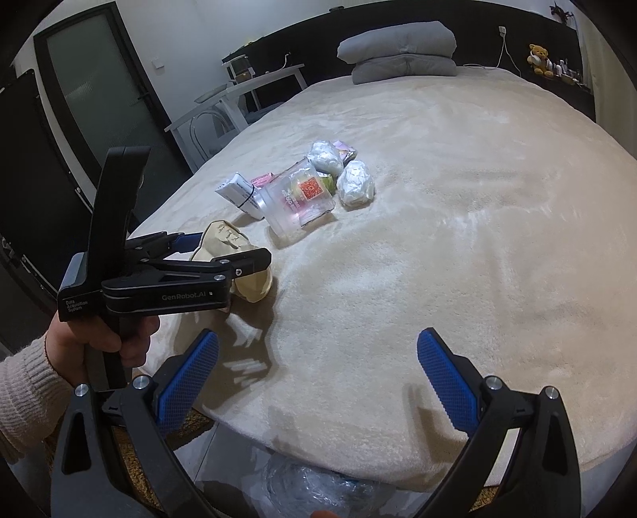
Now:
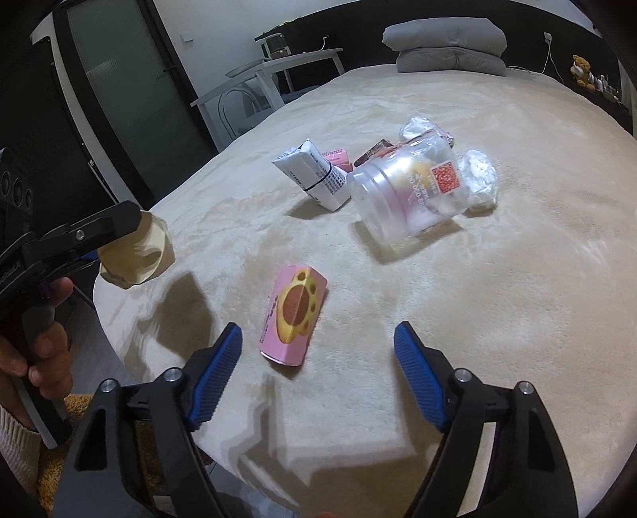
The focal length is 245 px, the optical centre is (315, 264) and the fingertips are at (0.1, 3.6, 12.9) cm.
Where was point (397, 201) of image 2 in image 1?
[277, 209]
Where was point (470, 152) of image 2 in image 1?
[349, 163]
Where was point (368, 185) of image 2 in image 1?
[260, 202]
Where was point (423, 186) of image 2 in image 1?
[293, 196]
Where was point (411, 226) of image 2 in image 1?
[290, 223]
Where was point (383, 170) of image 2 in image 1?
[268, 191]
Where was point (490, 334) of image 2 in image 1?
[335, 282]
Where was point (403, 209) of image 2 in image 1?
[282, 213]
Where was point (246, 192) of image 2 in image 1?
[205, 211]
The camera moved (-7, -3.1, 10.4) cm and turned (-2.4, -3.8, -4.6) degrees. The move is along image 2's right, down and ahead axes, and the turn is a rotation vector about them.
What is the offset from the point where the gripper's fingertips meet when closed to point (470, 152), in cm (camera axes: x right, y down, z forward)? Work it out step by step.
Match in image 1: (349, 163)
Lens distortion: too large to triangulate
Estimated depth ≈ 17.3 cm
Right of the camera ≈ 14.2 cm
Down from the camera ≈ -10.2 cm
Offset = (right, down, depth) - fingertips = (14.2, -10.2, 17.3) - (0.1, 3.6, 12.9) = (14.1, -13.8, 4.4) cm
Would the fingertips close on that exact spot? no
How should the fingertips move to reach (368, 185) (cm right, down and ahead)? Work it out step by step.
Match in image 1: (260, 202)
Lens distortion: too large to triangulate
Estimated depth ≈ 14.6 cm
Right of the camera ≈ 3.4 cm
Down from the camera ≈ -5.0 cm
Offset = (right, down, depth) - fingertips = (3.4, -5.0, 14.6) - (0.1, 3.6, 12.9) = (3.3, -8.6, 1.7) cm
Would the fingertips close on that exact spot? no
